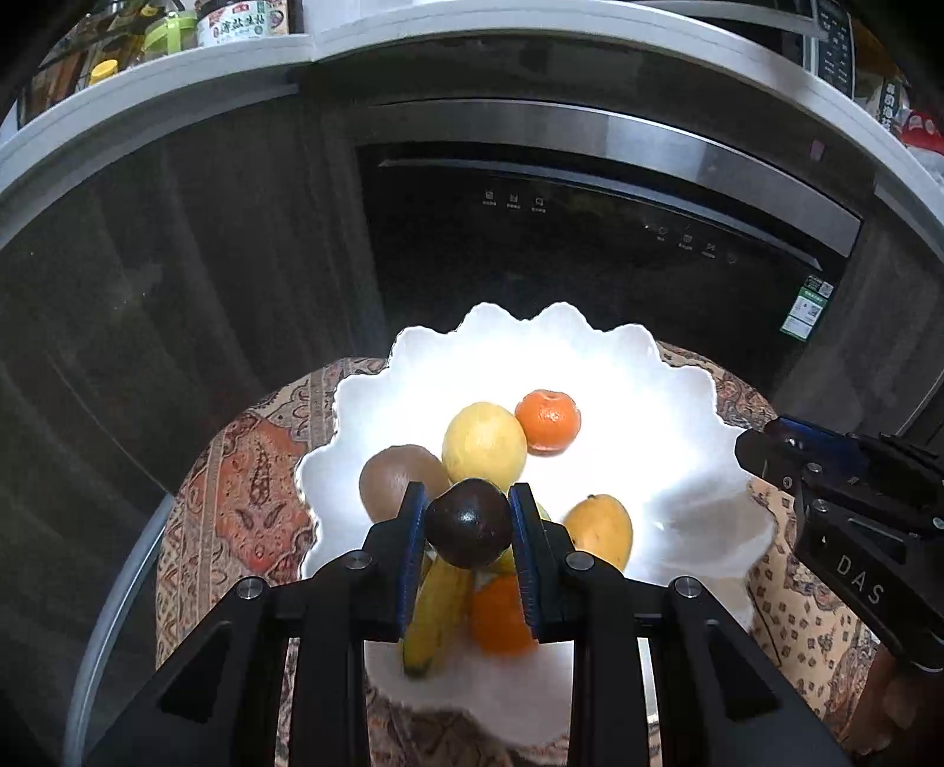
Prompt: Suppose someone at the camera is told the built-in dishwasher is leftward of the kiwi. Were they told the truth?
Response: No

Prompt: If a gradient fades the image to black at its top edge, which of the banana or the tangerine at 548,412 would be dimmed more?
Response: The tangerine

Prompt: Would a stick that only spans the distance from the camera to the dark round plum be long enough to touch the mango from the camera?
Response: No

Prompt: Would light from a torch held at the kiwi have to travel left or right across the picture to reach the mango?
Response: Right

